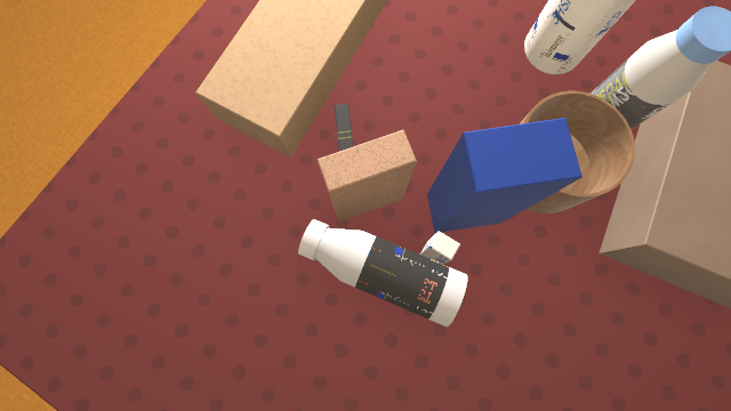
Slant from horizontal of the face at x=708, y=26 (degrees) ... 0
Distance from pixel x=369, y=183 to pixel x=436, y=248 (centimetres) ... 7
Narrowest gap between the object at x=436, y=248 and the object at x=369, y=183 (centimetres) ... 4
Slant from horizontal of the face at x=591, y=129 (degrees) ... 89
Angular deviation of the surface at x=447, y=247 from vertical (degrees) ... 90
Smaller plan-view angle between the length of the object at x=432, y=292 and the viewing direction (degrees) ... 67
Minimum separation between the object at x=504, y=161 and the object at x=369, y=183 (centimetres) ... 2
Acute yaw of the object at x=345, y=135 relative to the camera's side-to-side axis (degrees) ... 83
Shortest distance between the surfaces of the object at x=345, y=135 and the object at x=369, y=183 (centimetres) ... 2
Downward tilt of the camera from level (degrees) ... 77
